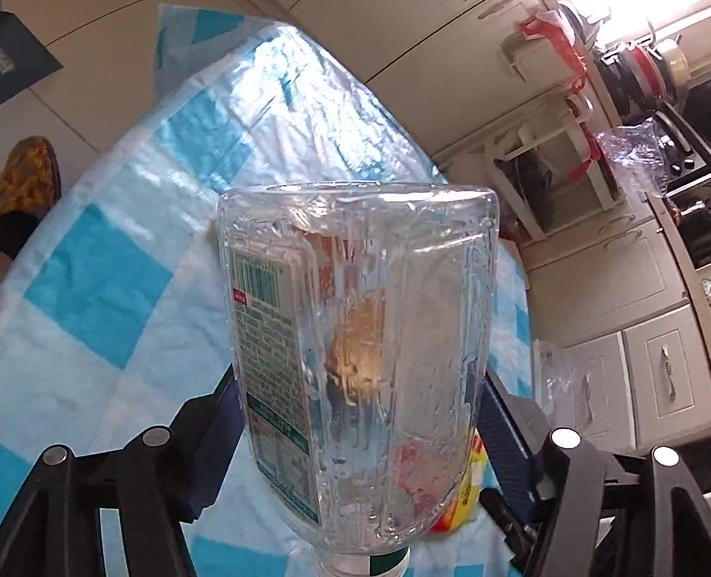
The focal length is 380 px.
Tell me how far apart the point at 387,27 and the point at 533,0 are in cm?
46.7

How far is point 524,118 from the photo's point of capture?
1.027 meters

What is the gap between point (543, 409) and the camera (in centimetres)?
79.0

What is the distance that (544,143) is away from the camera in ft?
3.505

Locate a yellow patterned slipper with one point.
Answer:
[27,176]

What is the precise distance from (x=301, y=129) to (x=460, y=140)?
3.620 ft

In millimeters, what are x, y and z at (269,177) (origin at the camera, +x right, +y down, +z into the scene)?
(-55, -71, 231)

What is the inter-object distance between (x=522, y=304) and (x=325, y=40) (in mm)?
1033

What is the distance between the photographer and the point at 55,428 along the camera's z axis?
10.2 centimetres

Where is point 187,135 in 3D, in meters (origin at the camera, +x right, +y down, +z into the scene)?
(-0.096, -0.086, 0.187)

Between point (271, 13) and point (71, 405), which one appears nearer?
point (71, 405)

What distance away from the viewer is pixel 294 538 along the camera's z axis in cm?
16.2

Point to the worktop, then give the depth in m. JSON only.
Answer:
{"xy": [103, 296], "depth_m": 0.134}

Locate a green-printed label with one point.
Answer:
(272, 381)

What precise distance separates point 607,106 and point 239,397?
1377 mm

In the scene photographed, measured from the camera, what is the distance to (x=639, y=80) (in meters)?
1.001

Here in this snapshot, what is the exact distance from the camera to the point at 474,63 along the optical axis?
3.228 ft

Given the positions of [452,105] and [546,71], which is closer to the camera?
[546,71]

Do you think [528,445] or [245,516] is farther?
[245,516]

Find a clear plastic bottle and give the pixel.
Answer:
[360,345]

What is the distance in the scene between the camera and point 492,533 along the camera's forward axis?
0.285 m
